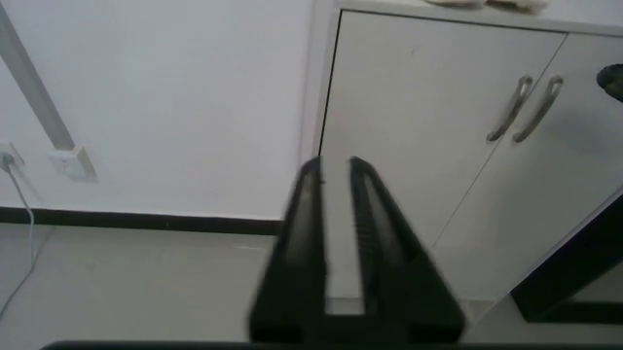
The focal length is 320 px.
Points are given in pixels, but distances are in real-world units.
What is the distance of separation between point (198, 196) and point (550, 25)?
2.326ft

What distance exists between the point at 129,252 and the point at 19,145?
0.325m

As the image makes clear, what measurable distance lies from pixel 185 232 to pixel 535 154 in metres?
0.780

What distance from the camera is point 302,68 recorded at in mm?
560

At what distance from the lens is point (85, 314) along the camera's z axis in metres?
0.686

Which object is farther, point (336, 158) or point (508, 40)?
point (336, 158)

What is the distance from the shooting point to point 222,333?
693 millimetres

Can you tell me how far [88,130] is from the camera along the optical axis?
638 mm

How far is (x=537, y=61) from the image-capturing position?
1.083ft

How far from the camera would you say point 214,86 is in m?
0.586

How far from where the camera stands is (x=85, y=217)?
787mm

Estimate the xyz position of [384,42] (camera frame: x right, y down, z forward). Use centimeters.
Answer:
(7.2, -13.1, 30.6)

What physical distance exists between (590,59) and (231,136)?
562 mm

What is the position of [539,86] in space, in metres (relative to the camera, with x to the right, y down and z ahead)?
(0.251, -0.101, 0.345)

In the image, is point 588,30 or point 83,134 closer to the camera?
point 588,30

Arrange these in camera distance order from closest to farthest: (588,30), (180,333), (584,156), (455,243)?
(588,30) < (584,156) < (455,243) < (180,333)

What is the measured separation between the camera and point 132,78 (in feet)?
1.880

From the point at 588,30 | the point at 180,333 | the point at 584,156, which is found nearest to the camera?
the point at 588,30

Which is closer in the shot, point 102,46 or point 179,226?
point 102,46

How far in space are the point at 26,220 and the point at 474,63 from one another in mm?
1026

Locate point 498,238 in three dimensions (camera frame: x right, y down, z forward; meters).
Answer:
(0.316, 0.102, 0.530)

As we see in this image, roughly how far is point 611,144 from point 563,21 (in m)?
0.209

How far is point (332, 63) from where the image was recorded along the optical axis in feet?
1.037
